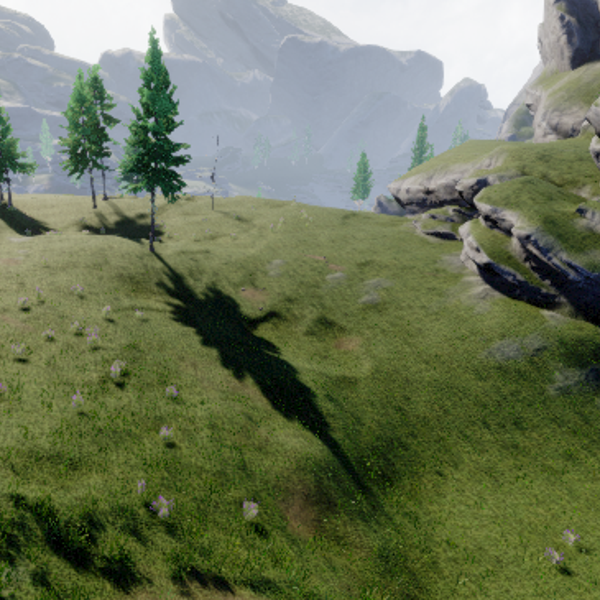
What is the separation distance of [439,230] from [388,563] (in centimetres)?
3276

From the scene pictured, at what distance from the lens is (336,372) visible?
1188 inches

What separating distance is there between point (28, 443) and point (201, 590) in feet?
23.2

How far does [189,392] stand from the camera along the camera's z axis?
972 inches

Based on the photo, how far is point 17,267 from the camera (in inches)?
1251

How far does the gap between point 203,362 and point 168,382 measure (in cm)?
296

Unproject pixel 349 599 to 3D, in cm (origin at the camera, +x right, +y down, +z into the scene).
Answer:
(142, 922, 1726)

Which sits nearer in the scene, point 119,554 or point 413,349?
point 119,554

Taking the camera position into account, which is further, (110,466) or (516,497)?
(516,497)

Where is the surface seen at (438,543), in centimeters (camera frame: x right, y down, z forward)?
(528, 947, 2201)

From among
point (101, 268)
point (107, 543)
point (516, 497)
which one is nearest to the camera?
point (107, 543)

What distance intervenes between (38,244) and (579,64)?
206ft

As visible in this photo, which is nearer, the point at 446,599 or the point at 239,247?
the point at 446,599

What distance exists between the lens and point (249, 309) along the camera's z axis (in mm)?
34281

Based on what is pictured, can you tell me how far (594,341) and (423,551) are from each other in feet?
58.6

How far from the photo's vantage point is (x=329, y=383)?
28851 millimetres

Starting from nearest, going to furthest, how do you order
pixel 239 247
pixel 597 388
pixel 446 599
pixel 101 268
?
pixel 446 599 → pixel 597 388 → pixel 101 268 → pixel 239 247

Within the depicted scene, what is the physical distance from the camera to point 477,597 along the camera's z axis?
2001 centimetres

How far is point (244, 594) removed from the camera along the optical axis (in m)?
15.2

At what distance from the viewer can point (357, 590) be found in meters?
18.1

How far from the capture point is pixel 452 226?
1894 inches

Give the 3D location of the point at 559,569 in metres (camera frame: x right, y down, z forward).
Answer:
(9.45, 9.87, 21.17)

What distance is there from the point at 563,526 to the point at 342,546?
9.71 meters
